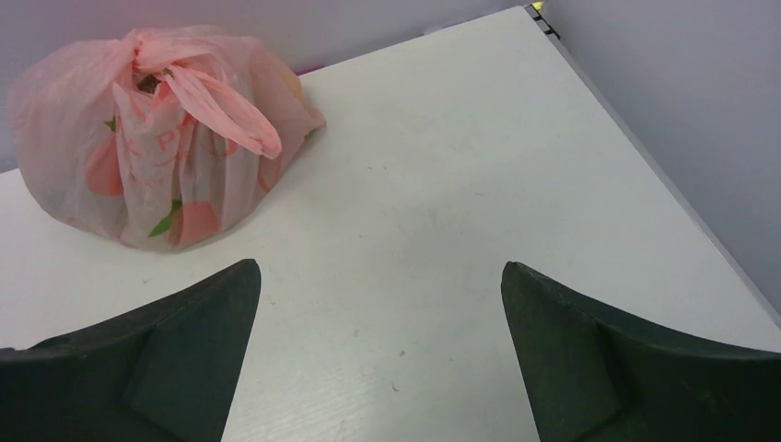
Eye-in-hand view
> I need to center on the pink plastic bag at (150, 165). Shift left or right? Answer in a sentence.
Relative to the gripper, the pink plastic bag is on the left.
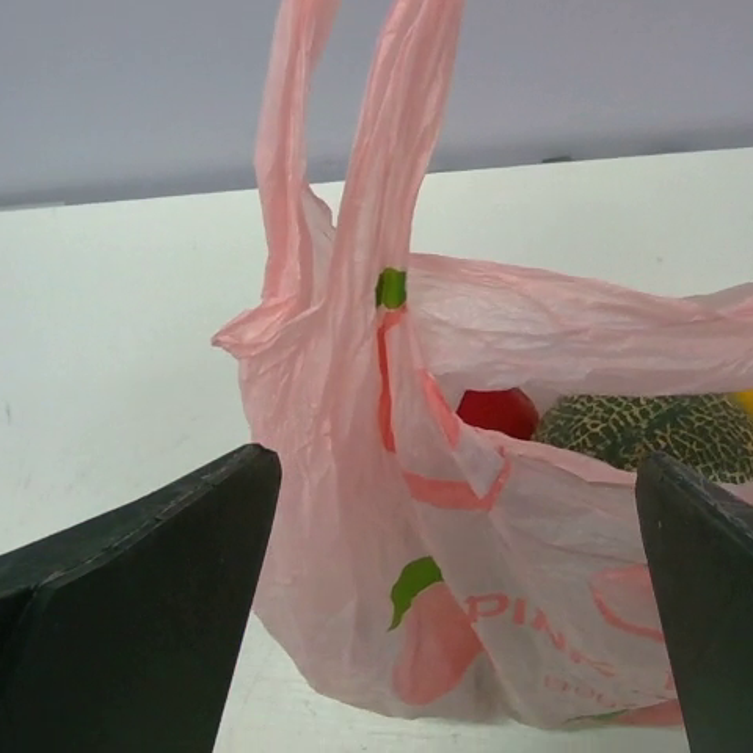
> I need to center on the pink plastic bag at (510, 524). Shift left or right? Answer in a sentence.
Relative to the gripper, the pink plastic bag is on the right.
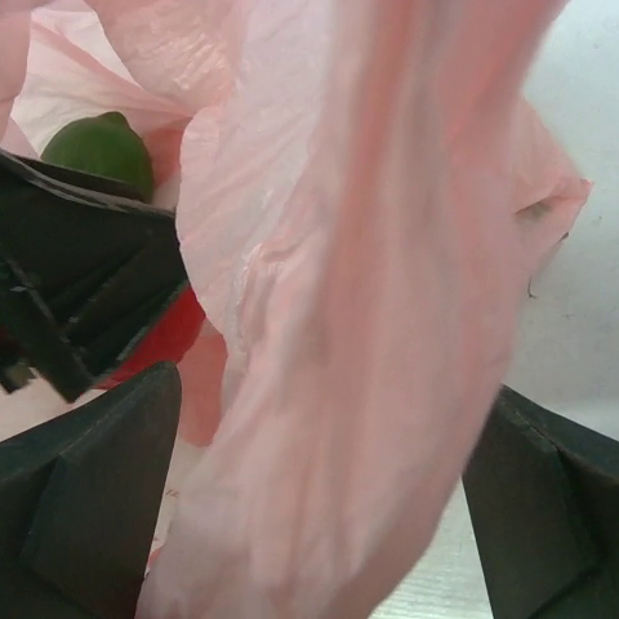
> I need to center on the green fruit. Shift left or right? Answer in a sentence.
Relative to the gripper, the green fruit is on the left.
